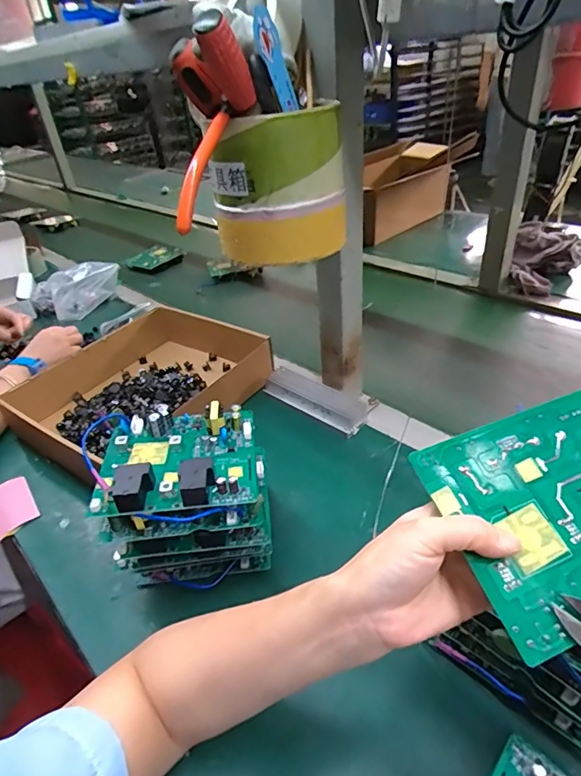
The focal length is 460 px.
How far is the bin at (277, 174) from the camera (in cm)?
41.9
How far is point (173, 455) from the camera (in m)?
0.381
